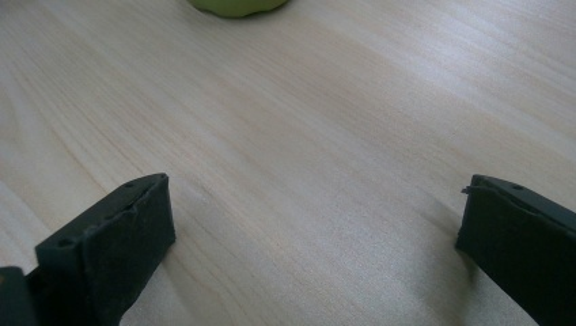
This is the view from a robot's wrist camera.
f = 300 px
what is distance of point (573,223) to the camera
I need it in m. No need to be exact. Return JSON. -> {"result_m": 0.06}
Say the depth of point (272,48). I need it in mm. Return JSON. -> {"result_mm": 136}
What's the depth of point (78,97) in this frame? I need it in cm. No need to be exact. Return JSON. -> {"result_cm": 12}
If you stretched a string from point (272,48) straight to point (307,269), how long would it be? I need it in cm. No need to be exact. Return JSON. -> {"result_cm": 10}
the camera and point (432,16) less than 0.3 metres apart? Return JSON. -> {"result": true}
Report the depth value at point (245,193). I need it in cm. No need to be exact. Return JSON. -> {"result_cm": 10}
